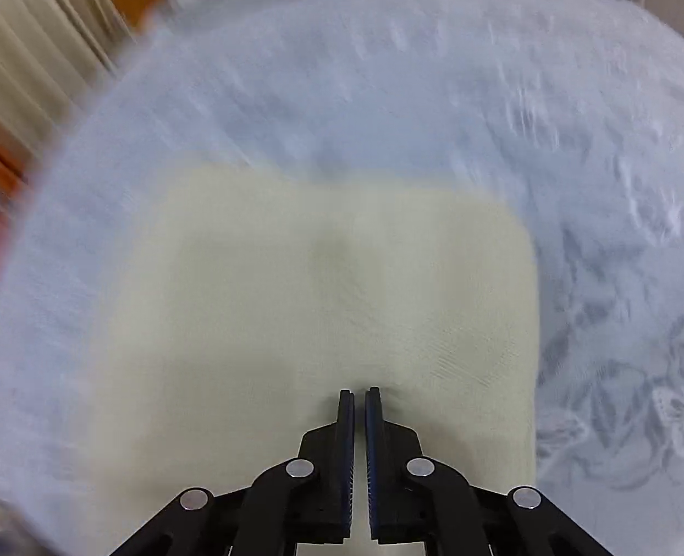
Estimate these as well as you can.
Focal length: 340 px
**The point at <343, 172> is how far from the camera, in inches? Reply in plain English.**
The distance from the camera to the point at <343, 172> is 9.9 inches.

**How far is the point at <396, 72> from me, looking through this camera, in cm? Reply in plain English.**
Relative to the camera, the point at <396, 72> sits at a depth of 31.2 centimeters.

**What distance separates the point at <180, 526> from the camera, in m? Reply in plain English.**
The camera is separated from the point at <180, 526> by 0.056 meters.

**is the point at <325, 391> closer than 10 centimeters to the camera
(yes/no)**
no

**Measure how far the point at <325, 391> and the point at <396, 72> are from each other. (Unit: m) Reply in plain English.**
The real-world distance between the point at <325, 391> and the point at <396, 72> is approximately 0.319 meters.

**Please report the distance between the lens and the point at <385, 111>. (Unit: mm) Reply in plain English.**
The point at <385, 111> sits 280 millimeters from the camera.

